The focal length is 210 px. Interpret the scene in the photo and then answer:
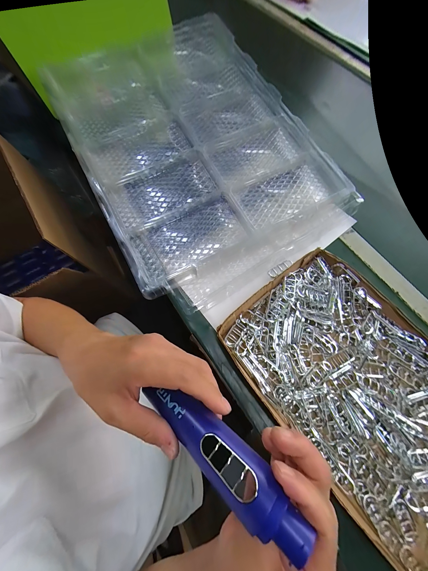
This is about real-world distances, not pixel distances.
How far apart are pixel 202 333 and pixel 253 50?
2.335 feet

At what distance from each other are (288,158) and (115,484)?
0.58 meters

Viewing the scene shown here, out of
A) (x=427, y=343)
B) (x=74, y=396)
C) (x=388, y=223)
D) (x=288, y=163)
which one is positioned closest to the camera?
(x=74, y=396)

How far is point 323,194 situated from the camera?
0.41m

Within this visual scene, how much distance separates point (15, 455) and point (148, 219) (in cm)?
35.4

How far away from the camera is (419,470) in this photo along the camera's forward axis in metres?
0.29

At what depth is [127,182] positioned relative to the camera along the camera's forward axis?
1.335 ft

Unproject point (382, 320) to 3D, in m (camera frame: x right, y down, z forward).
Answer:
(0.287, 0.059, 0.360)

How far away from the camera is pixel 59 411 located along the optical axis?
0.25 m

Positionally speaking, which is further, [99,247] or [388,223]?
[99,247]

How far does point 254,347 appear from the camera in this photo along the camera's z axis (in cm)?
35.0

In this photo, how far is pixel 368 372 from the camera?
339 mm

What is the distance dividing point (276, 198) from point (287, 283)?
167 mm

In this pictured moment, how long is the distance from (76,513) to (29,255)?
77.1 centimetres

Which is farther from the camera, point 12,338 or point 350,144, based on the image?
point 350,144

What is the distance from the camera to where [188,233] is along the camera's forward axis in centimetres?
38.2

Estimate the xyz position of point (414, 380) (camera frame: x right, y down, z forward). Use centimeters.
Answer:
(31.4, 14.9, 33.2)

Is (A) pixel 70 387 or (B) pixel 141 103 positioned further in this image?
(B) pixel 141 103

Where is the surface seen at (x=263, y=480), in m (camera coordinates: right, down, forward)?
(0.035, 0.141, 0.153)

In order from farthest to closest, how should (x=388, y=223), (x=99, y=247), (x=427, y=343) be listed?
(x=99, y=247)
(x=388, y=223)
(x=427, y=343)

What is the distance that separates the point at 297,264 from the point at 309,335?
0.12m

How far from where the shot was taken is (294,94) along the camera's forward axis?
637 mm

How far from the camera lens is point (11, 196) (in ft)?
2.13
